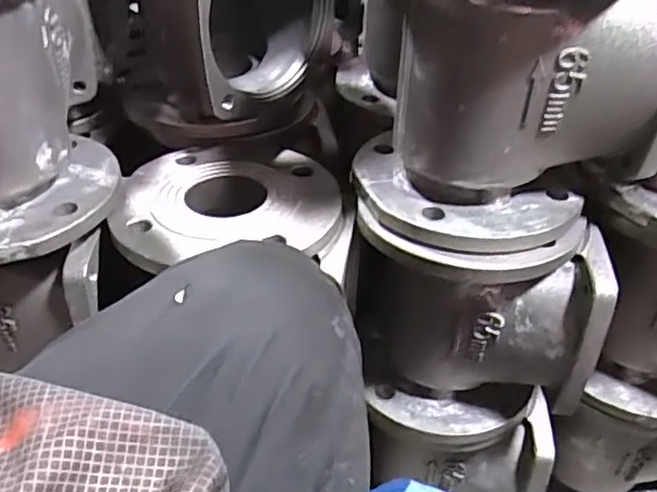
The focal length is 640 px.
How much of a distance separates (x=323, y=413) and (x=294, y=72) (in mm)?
356

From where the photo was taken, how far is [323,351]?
0.997 feet

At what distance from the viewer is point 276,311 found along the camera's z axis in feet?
0.974

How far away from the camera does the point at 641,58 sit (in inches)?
15.76

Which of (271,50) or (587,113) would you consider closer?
(587,113)

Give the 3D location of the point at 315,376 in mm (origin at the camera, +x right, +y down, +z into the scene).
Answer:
(-6, 61, 300)

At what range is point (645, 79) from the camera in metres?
0.409

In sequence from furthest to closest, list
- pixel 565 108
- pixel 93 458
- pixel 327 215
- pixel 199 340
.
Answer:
pixel 327 215 → pixel 565 108 → pixel 199 340 → pixel 93 458

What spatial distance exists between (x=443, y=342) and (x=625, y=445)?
25.2 cm

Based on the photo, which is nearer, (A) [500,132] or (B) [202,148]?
(A) [500,132]

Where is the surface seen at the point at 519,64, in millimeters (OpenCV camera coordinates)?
(118, -112, 394)

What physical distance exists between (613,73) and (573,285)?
15.9 centimetres

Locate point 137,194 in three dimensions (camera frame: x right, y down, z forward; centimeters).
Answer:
(-15.3, -4.1, 51.1)

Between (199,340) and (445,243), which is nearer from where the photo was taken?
(199,340)

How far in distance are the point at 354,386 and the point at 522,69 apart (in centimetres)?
22.5

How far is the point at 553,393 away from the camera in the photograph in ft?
1.771

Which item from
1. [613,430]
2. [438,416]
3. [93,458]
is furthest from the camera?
[613,430]

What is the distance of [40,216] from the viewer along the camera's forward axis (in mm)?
457

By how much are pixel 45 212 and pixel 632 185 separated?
43.2 centimetres

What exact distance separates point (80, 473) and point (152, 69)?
1.574ft

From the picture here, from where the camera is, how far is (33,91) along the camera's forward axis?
1.378 ft

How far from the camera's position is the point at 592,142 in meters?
0.441

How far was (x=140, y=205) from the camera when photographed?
498 mm
